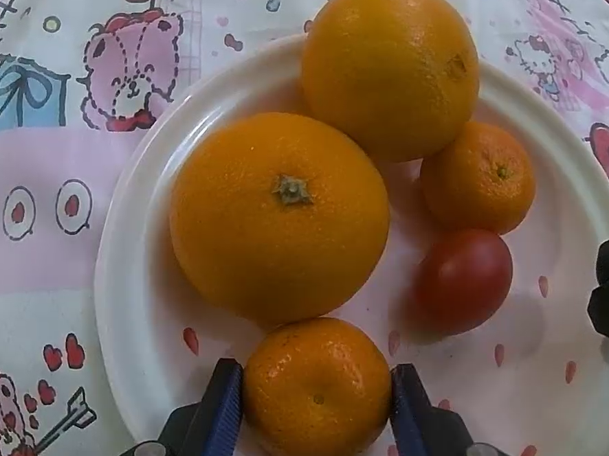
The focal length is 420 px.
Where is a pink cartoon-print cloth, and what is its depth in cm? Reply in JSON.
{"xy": [15, 7], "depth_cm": 13.8}
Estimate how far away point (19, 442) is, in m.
0.109
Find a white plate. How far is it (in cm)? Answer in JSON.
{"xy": [535, 382], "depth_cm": 14.5}
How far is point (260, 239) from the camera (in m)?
0.100
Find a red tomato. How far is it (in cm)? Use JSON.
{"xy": [462, 282], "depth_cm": 12.9}
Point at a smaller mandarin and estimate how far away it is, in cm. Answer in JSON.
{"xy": [477, 183], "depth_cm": 13.5}
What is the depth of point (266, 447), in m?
0.110
